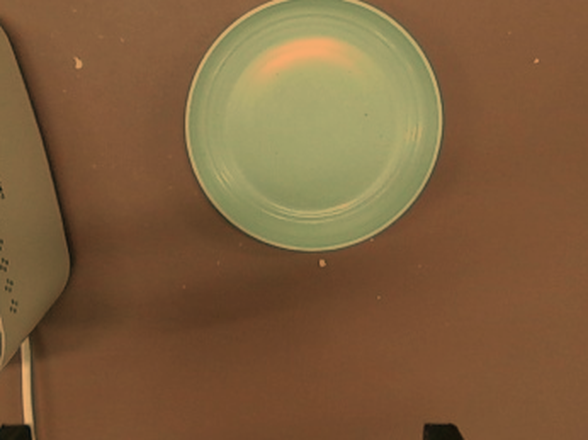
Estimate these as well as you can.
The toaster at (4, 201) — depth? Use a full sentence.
As far as I can tell, the toaster at (4, 201) is 402 millimeters from the camera.

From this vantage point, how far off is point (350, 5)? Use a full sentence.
The distance from the camera to point (350, 5) comes out to 491 millimeters.

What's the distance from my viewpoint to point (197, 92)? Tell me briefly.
The distance between the lens and point (197, 92) is 499 millimeters.

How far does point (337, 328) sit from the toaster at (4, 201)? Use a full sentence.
Going straight from the toaster at (4, 201) to point (337, 328) covers 294 millimeters.

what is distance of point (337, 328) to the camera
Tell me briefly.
Point (337, 328) is at a depth of 572 millimeters.

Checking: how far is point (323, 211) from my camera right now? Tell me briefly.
The camera sees point (323, 211) at a depth of 539 millimeters.

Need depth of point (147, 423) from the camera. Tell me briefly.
In camera coordinates, point (147, 423) has a depth of 578 millimeters.

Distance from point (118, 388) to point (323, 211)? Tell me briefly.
Point (323, 211) and point (118, 388) sit about 234 millimeters from each other.

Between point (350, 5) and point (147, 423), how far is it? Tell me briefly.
The distance of point (147, 423) from point (350, 5) is about 390 millimeters.

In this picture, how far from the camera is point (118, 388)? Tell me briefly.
Point (118, 388) has a depth from the camera of 569 millimeters.

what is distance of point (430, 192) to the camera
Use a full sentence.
As far as I can tell, point (430, 192) is 551 millimeters from the camera.

